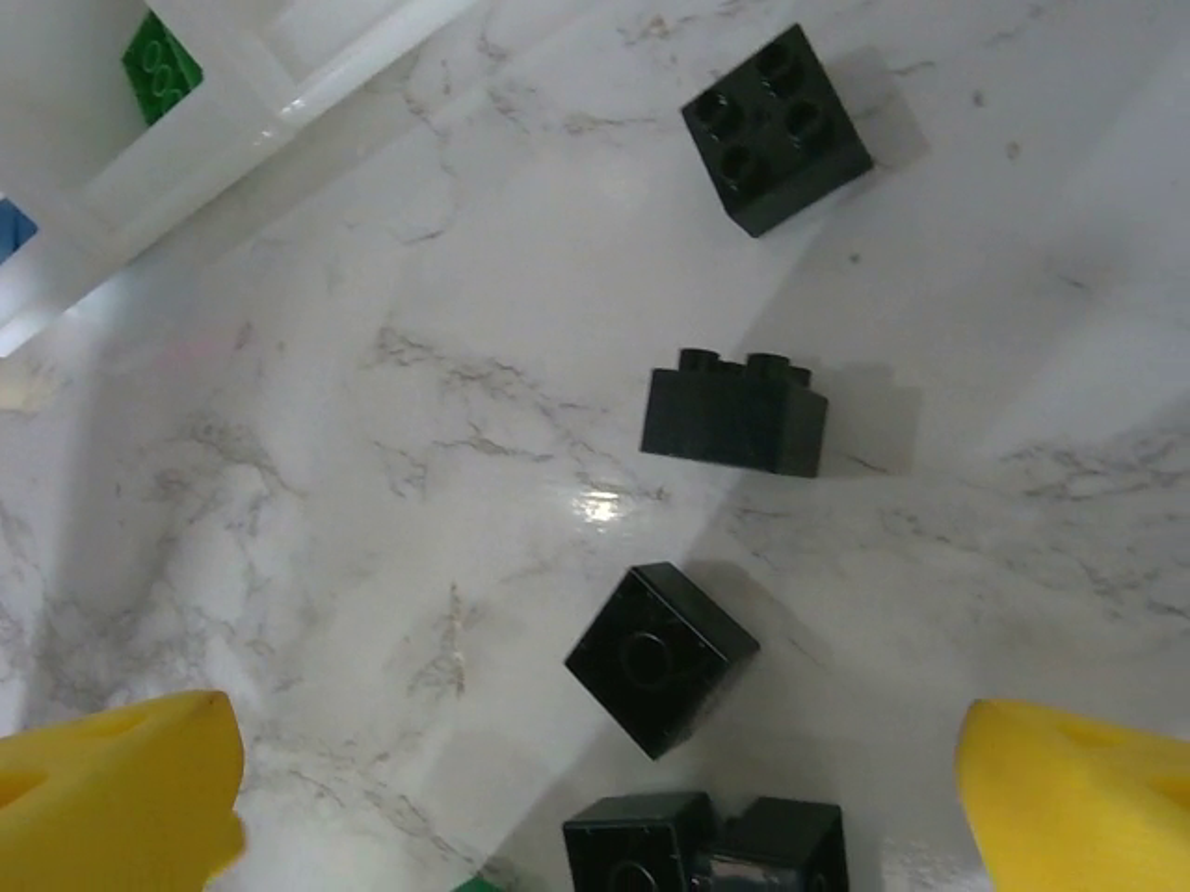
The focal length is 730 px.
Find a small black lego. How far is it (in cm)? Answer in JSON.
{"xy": [774, 134], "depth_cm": 16.1}
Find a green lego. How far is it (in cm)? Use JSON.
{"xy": [162, 73], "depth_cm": 30.0}
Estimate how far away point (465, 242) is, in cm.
23.6
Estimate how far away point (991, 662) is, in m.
0.150
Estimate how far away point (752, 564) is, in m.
0.179
